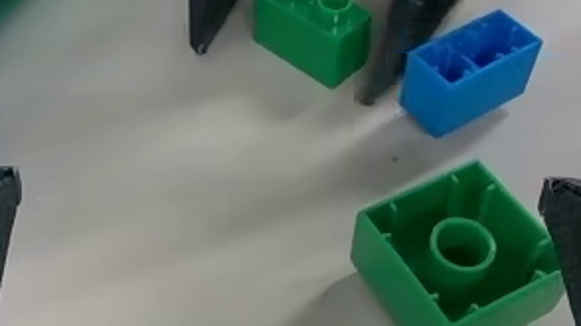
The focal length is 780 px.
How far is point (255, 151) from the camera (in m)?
0.211
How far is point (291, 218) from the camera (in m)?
0.195
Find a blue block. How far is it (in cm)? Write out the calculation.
Position in the image: (471, 70)
Edges: (402, 107), (534, 36)
Span in the image = √((534 − 402)² + (107 − 36)²) = 150 px
Real span ≈ 3.8 cm
Distance from the camera = focal length × real span / span in the image = 780 × 3.8 / 150 = 19.8 cm
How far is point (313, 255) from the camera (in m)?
0.187
